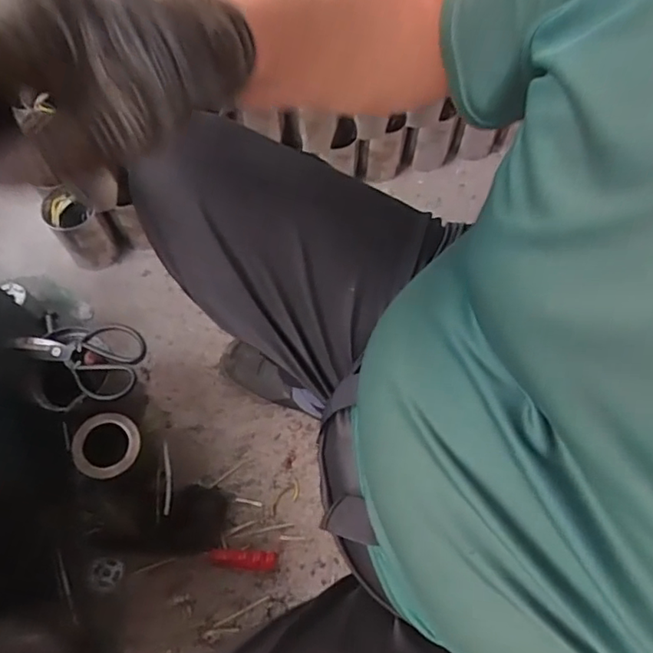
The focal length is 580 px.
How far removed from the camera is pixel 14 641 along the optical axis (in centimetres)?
68.6

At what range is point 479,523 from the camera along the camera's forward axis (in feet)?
1.047

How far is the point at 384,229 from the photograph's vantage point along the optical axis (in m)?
0.559

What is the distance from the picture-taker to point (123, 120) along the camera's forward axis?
0.233 m

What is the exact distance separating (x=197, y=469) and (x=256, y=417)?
12.2 cm

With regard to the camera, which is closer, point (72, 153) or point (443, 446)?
point (72, 153)

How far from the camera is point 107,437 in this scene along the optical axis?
760 mm

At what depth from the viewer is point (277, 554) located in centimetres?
82.4

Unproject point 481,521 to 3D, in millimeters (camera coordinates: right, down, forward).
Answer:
(85, 107, 319)

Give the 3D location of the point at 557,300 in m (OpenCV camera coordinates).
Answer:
(0.103, -0.011, 0.261)

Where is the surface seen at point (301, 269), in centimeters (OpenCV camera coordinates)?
(-2.3, -5.2, 53.0)

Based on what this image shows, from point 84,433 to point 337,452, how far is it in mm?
436

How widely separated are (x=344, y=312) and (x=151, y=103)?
324 millimetres

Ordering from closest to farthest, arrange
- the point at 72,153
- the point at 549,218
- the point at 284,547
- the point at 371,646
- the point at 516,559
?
the point at 72,153
the point at 549,218
the point at 516,559
the point at 371,646
the point at 284,547

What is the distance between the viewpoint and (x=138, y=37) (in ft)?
0.770

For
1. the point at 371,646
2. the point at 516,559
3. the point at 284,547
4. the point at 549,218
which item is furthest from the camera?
the point at 284,547

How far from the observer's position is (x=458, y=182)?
1.100m

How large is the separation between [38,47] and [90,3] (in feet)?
0.092

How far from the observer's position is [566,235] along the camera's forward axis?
0.251 m

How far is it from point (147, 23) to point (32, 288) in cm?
87.5

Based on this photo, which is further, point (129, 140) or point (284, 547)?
point (284, 547)

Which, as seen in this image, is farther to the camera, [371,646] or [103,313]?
[103,313]
